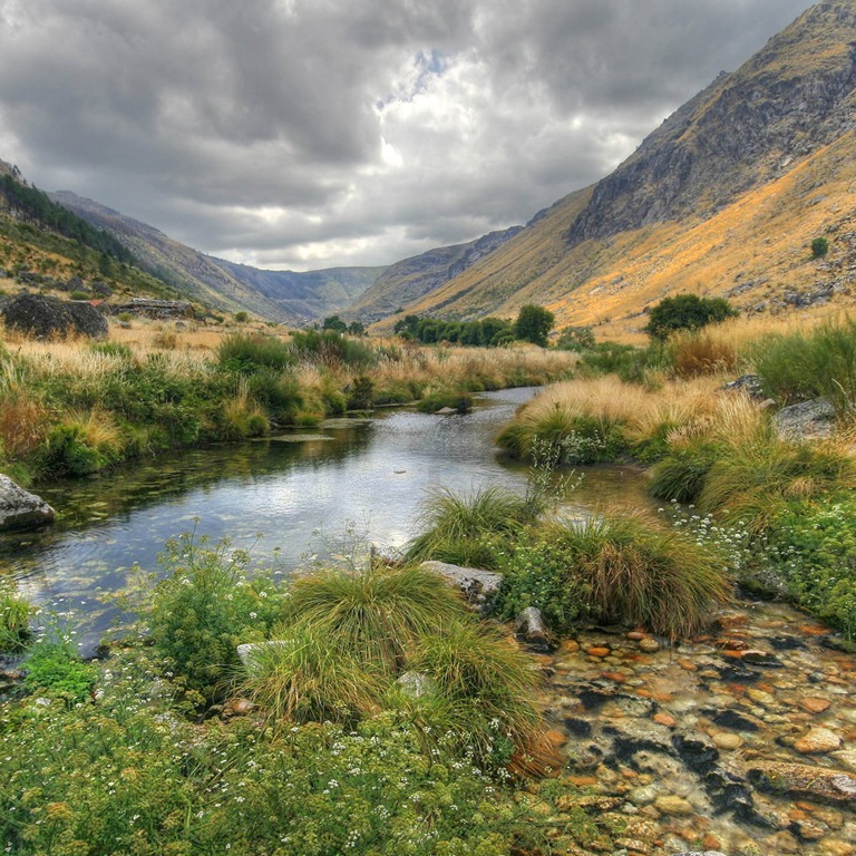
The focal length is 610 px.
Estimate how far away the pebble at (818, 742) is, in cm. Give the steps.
Endpoints: (793, 743), (843, 743)
Physical size ≈ 26.3 cm
Size in pixels = 843 - 793 = 50 px
Distance from the camera = focal length · physical size / size in pixels = 610 · 26.3 / 50 = 320.9 cm
